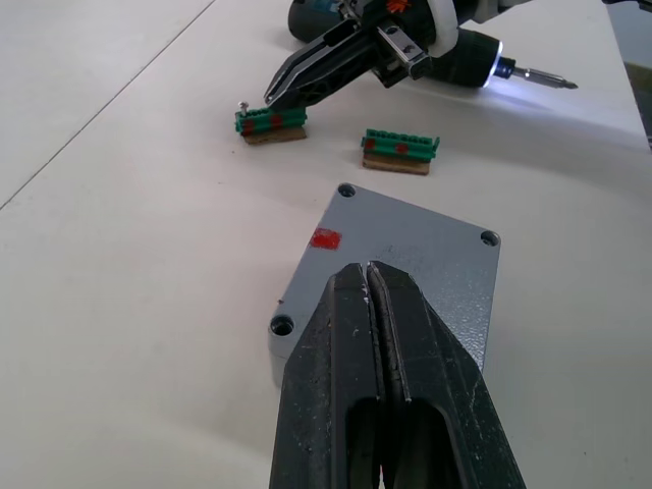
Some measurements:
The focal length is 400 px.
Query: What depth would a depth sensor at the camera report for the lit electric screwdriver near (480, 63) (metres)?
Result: Approximately 0.293 m
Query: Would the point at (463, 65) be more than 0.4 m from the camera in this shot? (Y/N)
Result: N
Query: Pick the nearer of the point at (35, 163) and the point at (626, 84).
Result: The point at (35, 163)
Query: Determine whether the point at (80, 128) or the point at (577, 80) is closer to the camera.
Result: The point at (80, 128)
